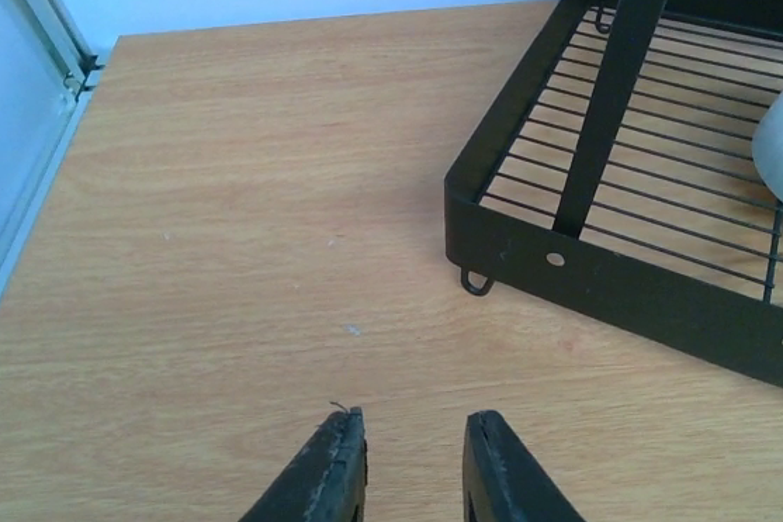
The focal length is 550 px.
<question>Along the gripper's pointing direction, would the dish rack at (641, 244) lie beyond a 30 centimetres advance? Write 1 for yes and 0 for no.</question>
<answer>0</answer>
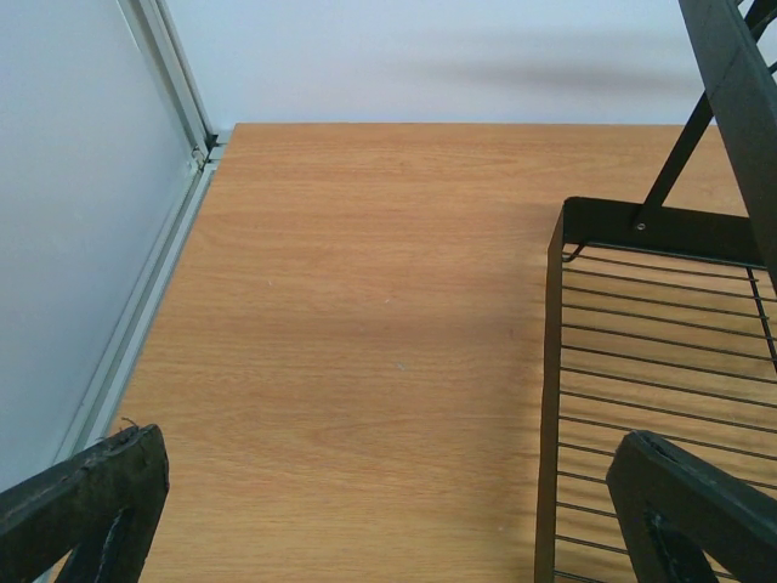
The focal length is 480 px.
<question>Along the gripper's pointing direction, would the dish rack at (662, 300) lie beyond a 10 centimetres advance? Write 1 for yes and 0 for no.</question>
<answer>1</answer>
